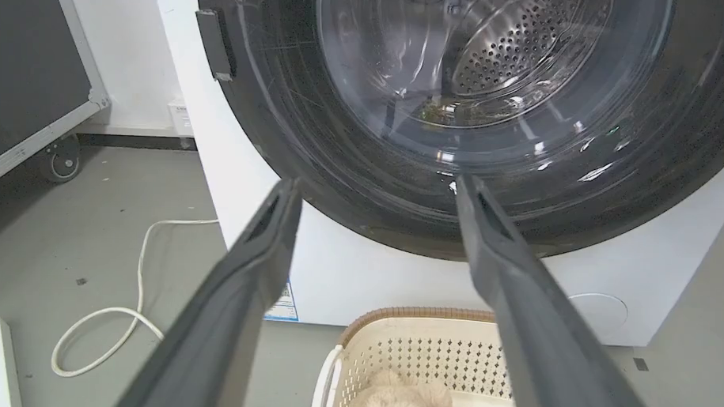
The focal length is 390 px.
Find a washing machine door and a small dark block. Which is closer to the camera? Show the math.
Washing machine door: pixel (512, 58), depth ≈ 39.5 cm
Small dark block: pixel (216, 46), depth ≈ 33.0 cm
Compare the depths: 33.0 < 39.5
Answer: small dark block
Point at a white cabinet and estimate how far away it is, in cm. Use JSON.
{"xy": [678, 271], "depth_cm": 47.4}
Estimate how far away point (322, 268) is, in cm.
52.8
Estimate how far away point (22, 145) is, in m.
0.837
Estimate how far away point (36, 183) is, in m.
1.018
